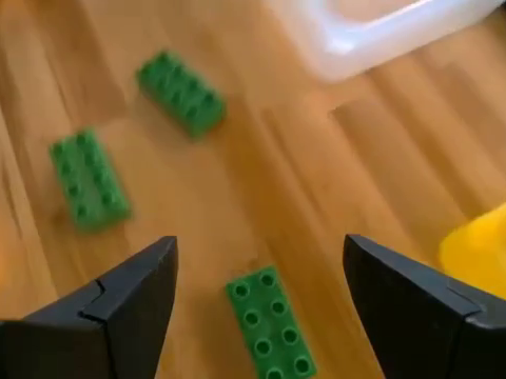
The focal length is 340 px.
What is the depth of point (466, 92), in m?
0.266
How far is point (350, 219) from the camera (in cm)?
23.4
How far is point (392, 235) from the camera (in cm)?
23.1
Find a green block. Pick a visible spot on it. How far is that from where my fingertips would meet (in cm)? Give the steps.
Where the fingertips would meet: at (265, 248), depth ≈ 10.9 cm
Green block: at (270, 320), depth ≈ 19.4 cm
Ahead = object depth − fingertip depth = 19.4 − 10.9 = 8.5 cm
Right of the fingertips ≈ 1.1 cm
Down from the fingertips ≈ 5.6 cm
Distance = √(ahead² + right² + down²) = √(8.5² + 1.1² + 5.6²) = 10.2 cm
